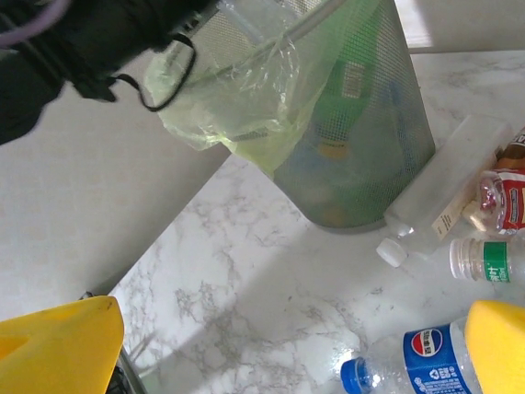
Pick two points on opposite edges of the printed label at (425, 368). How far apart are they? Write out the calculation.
Physical span: about 3.9 cm
Edge pixels: (408, 374), (455, 358)
Apparent span = sqrt((455 - 408)^2 + (374 - 358)^2) = 50 px
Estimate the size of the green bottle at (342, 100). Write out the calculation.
Physical span: about 13.2 cm
Edge pixels: (321, 152), (378, 18)
Apparent span = sqrt((378 - 321)^2 + (152 - 18)^2) = 146 px
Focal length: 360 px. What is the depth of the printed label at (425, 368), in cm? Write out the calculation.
Depth = focal length * physical span / apparent span = 360 * 3.9 / 50 = 28.1 cm
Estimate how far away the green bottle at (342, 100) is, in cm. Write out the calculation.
Depth = focal length * physical span / apparent span = 360 * 13.2 / 146 = 32.5 cm
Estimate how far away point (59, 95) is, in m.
0.257
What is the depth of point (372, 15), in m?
0.311
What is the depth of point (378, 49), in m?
0.334
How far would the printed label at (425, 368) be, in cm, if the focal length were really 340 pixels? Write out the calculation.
Depth = focal length * physical span / apparent span = 340 * 3.9 / 50 = 26.5 cm
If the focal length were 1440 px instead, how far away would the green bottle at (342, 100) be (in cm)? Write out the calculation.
Depth = focal length * physical span / apparent span = 1440 * 13.2 / 146 = 130.2 cm
